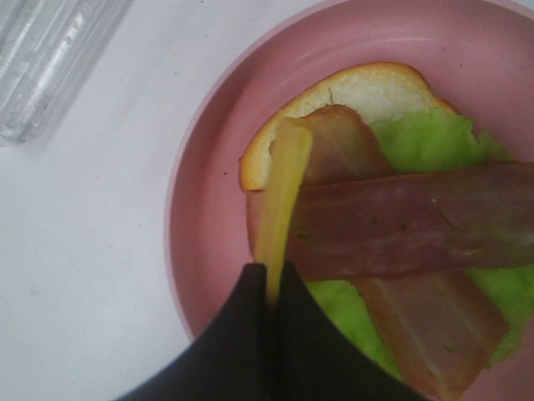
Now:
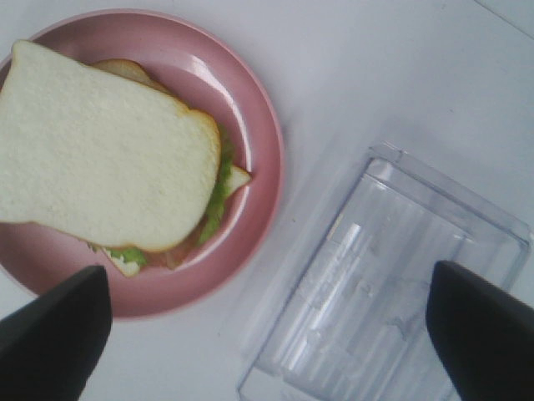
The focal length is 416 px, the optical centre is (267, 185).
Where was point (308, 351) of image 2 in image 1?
out of view
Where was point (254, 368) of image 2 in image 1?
out of view
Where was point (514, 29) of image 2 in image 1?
out of view
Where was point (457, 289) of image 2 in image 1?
on the gripper
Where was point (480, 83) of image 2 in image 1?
out of view
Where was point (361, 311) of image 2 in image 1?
out of view
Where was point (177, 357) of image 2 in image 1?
out of view
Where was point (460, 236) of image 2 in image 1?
out of view
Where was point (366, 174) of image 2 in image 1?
out of view
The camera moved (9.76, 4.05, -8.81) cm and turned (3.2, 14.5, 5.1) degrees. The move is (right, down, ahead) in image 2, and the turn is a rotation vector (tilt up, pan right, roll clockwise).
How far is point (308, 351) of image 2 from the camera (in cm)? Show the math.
Match in image 1: out of view, so can't triangulate
Depth ≈ 31.9 cm
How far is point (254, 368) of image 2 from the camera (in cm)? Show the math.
Match in image 1: out of view, so can't triangulate
Depth ≈ 31.5 cm
